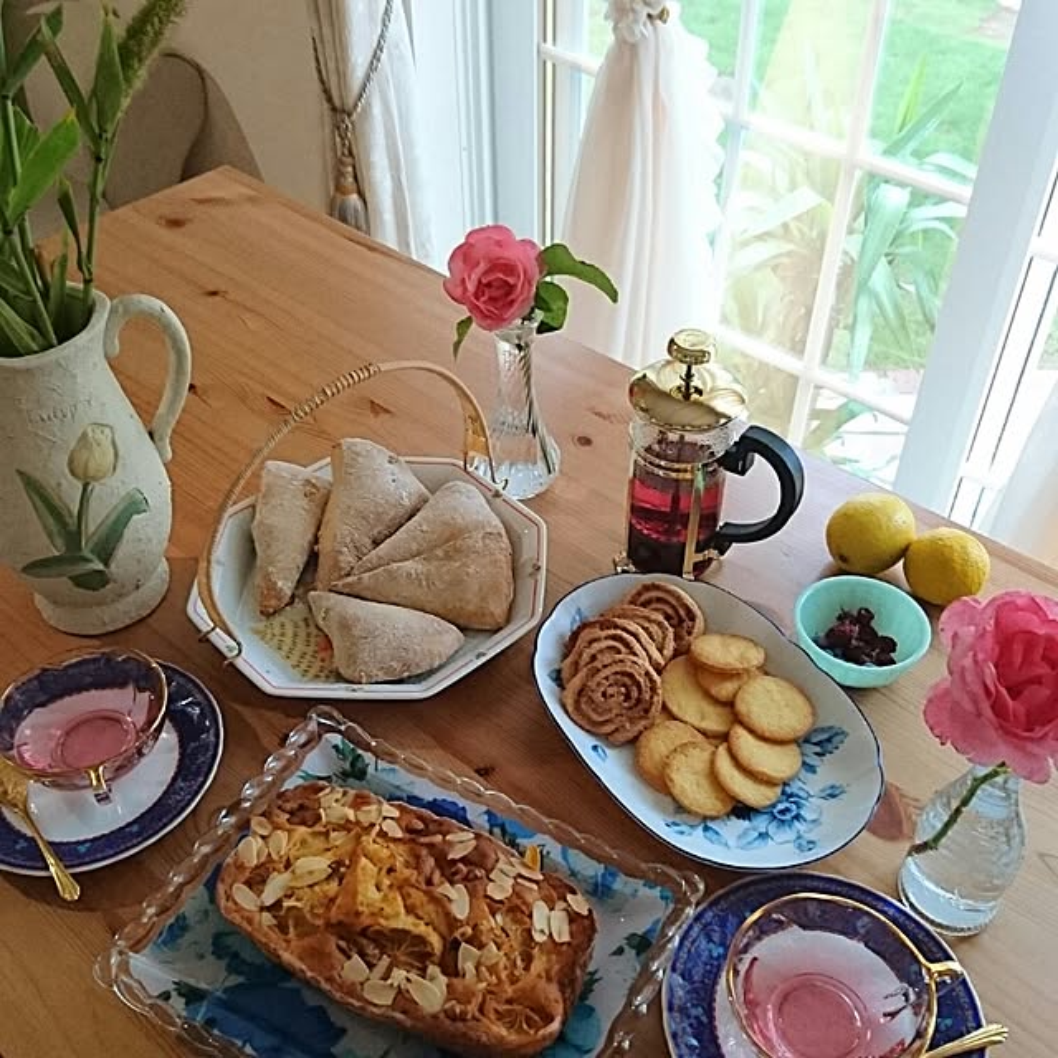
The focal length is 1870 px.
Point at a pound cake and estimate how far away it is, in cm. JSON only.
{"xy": [412, 918], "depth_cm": 103.9}
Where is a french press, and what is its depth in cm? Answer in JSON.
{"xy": [695, 462], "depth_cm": 121.7}
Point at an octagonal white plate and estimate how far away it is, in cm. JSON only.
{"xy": [303, 627], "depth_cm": 124.3}
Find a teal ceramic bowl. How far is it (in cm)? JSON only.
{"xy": [886, 622], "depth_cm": 124.4}
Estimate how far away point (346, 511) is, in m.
1.269
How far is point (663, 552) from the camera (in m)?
1.270
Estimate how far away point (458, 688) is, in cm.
122.5
